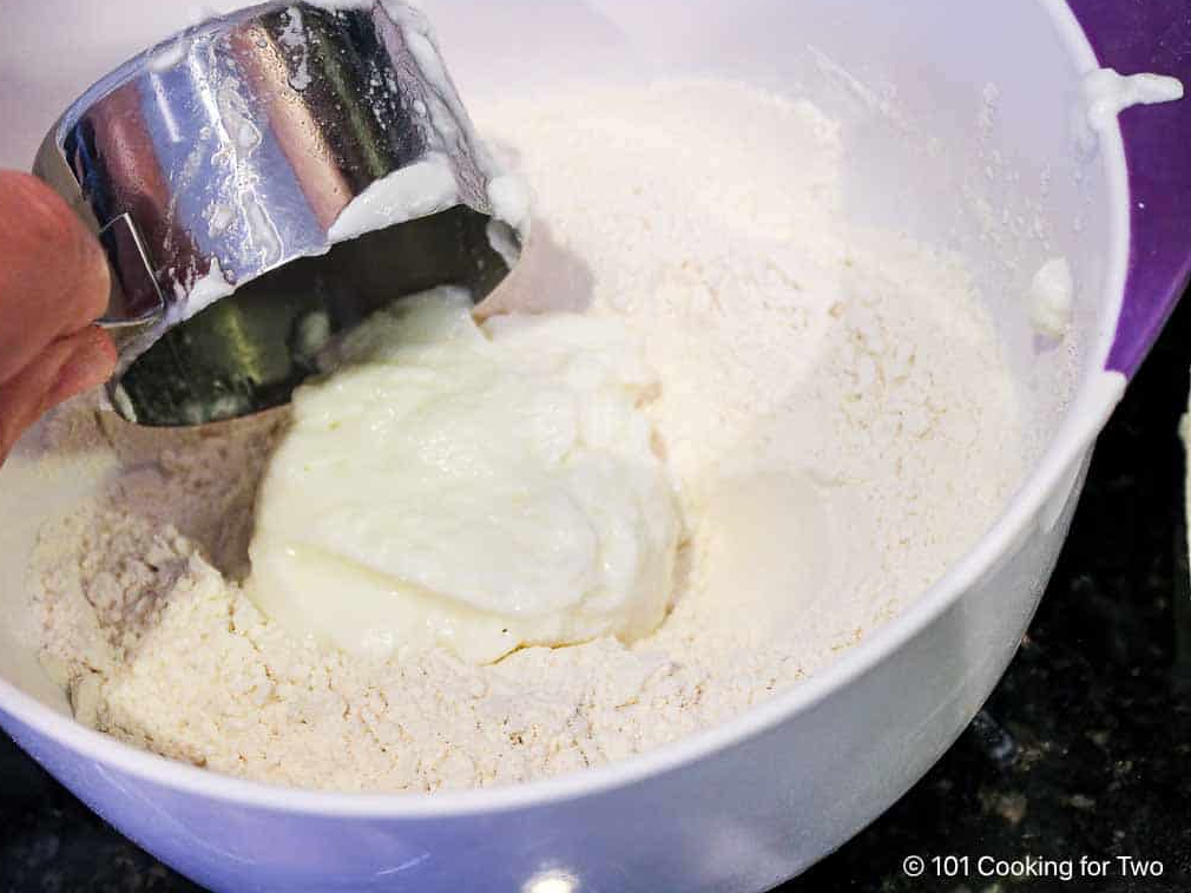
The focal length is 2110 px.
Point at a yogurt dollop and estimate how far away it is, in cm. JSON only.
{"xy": [469, 488], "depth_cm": 41.4}
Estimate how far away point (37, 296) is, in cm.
31.6
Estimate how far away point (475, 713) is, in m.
0.368
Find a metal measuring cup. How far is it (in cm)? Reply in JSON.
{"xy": [271, 195], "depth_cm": 38.2}
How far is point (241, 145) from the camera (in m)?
0.382
